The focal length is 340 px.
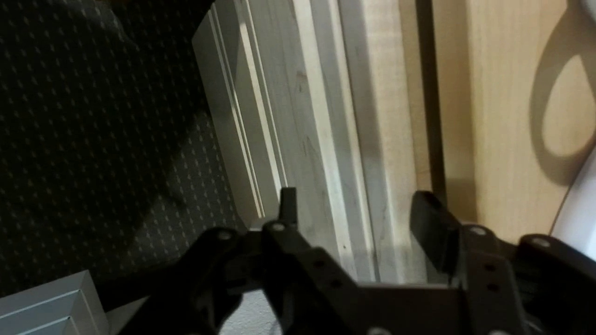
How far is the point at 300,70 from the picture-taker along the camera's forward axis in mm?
219

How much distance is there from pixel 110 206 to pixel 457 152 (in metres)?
0.771

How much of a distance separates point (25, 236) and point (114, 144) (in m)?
0.257

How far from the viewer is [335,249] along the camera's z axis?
10.08 inches

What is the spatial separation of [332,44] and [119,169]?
694 millimetres

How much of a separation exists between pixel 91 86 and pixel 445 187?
2.411ft

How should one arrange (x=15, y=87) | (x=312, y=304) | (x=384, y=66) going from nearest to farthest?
(x=312, y=304)
(x=384, y=66)
(x=15, y=87)

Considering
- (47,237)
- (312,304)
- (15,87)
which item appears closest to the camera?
(312,304)

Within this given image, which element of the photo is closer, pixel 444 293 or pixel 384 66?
pixel 444 293

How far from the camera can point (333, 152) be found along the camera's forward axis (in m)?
0.211

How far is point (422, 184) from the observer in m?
0.169

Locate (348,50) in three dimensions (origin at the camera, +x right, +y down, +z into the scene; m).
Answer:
(0.024, -0.056, 0.161)

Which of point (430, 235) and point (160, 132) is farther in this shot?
point (160, 132)

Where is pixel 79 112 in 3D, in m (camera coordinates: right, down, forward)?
(-0.440, -0.114, 0.691)

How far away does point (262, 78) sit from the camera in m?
0.299

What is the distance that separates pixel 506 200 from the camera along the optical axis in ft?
0.471

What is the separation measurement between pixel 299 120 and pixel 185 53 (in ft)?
1.912

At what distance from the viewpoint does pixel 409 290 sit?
9.6 cm

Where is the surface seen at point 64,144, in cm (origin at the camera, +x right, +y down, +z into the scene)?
(-47.2, -5.0, 69.3)

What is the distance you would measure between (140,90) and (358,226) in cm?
66.1

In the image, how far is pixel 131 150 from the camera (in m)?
0.736

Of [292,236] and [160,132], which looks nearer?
[292,236]

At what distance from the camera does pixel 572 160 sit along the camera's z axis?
0.154 metres
